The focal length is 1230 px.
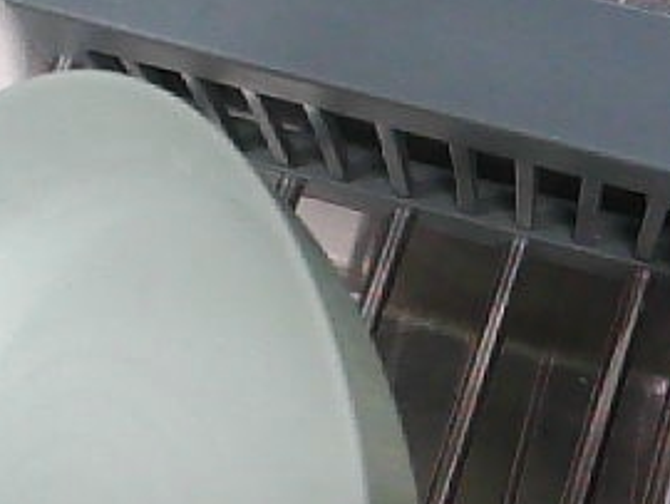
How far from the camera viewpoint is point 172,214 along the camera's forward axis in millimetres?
172

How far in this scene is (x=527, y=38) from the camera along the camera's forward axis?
28.7 centimetres

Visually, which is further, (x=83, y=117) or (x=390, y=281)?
(x=390, y=281)

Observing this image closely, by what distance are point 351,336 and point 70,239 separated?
2.75 inches

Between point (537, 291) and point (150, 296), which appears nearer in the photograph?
point (150, 296)

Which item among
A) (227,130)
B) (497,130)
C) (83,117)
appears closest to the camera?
(83,117)

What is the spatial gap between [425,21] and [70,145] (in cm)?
13.2

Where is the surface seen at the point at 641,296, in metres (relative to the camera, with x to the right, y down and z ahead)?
(0.082, 0.012, 0.327)

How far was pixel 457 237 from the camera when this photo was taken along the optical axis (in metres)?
0.353

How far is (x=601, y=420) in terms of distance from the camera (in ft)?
1.048

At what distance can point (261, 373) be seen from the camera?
15.5cm

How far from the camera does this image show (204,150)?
160mm

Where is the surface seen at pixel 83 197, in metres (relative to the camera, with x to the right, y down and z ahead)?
(-0.037, -0.008, 0.185)

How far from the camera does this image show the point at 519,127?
0.281m

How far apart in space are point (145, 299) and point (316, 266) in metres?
0.042

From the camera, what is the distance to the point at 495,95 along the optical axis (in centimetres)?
28.4

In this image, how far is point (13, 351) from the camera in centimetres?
20.0

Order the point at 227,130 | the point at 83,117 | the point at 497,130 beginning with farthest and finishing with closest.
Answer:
the point at 227,130 > the point at 497,130 > the point at 83,117

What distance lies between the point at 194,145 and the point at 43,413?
0.056 meters

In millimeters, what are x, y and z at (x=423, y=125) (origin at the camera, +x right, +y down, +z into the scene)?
(21, -30, 297)

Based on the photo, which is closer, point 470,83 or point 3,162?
point 3,162

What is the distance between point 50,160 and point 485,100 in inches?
4.99

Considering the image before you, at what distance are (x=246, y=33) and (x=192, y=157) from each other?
141 millimetres
